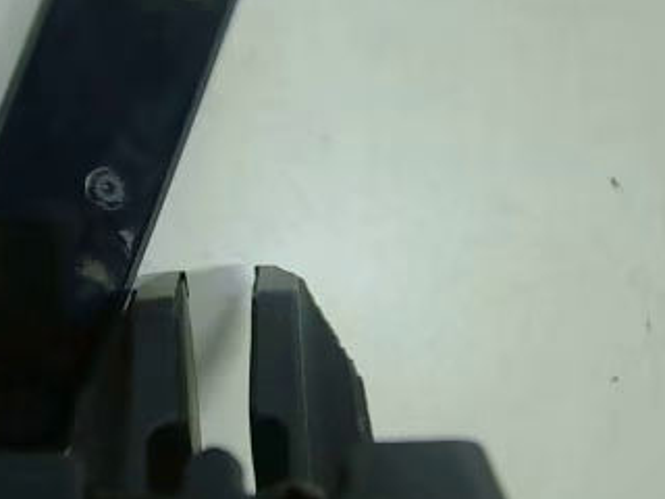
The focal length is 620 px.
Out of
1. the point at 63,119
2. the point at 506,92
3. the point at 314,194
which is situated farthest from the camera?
the point at 506,92

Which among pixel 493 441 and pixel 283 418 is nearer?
pixel 283 418

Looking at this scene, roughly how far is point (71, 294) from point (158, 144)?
2.9 centimetres

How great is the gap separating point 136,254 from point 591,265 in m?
0.115

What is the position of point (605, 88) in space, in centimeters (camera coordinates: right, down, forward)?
(6.5, -3.9, 16.8)

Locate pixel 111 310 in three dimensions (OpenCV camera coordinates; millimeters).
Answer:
(-37, 10, 99)

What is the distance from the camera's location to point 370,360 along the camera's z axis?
0.440 feet

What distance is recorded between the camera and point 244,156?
0.400 feet

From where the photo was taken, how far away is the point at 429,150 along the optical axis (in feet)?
0.468

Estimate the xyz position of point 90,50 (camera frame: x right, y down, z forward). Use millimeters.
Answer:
(-38, -32, 97)

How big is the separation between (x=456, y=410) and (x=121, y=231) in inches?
3.43

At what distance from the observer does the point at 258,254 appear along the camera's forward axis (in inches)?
4.83

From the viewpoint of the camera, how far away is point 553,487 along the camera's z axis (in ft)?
0.517

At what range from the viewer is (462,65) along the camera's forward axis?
0.147 m

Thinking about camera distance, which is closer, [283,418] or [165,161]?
[283,418]

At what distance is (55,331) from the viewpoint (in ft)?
0.309

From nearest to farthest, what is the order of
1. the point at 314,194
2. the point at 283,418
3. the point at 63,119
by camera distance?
the point at 283,418, the point at 63,119, the point at 314,194

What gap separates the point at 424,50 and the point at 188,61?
59 mm

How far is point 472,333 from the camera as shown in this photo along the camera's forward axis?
14.7 centimetres

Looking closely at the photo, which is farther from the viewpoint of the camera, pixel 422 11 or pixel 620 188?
pixel 620 188

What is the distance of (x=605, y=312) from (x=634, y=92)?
0.055 meters

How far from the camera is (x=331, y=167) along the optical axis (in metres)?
0.131

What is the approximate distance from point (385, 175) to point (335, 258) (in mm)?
21
